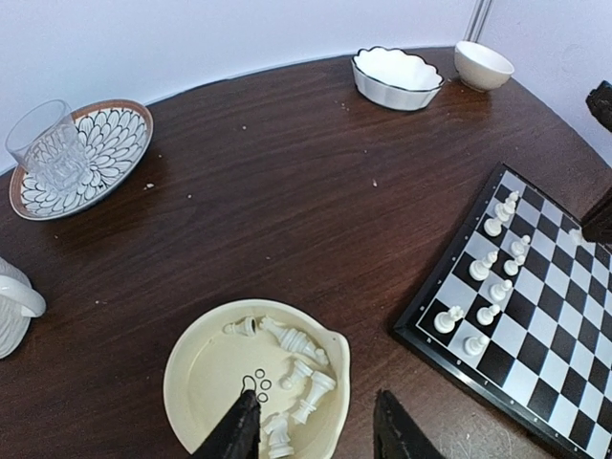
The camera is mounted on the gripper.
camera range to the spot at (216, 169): 13.6in
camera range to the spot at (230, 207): 12.5in
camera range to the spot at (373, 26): 20.8in
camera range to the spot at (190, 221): 12.0in
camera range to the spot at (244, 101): 16.5in
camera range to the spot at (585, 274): 11.1in
